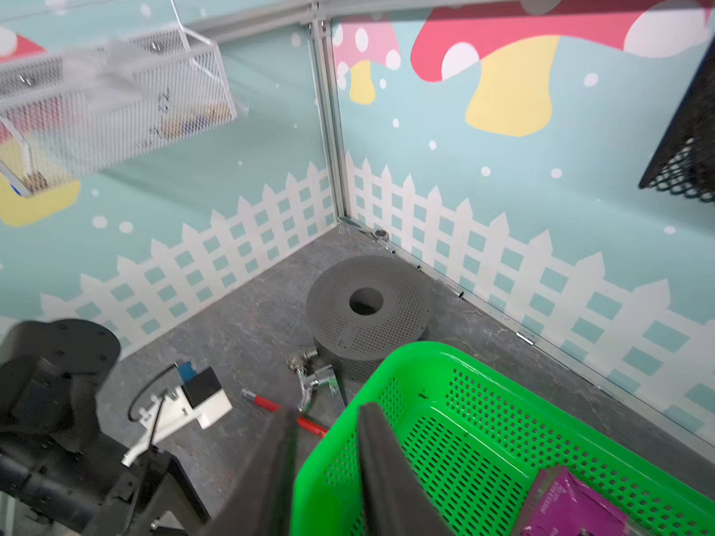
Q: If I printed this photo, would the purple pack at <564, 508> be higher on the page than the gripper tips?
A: no
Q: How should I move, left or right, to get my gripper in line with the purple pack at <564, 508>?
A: right
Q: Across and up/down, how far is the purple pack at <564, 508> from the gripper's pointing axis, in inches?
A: 9 inches to the right, then 9 inches down
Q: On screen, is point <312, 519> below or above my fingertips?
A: below
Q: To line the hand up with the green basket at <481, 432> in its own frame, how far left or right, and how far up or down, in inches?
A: 8 inches to the right, then 11 inches down
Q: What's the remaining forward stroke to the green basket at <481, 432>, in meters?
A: 0.19 meters
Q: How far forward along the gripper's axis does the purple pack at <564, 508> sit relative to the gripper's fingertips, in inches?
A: 4 inches
